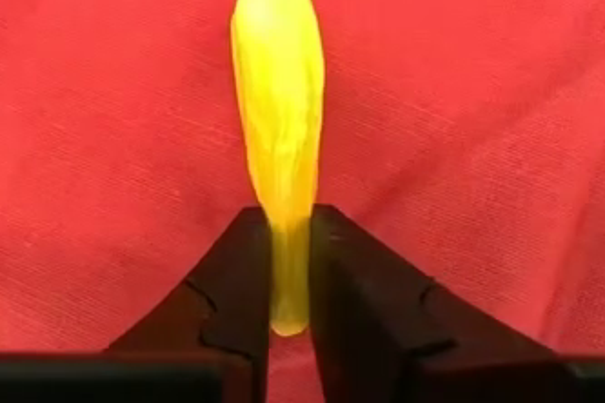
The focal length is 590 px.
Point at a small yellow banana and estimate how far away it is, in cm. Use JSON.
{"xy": [277, 69], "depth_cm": 10.2}
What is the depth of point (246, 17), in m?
0.104
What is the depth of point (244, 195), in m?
0.109
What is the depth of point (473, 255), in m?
0.105
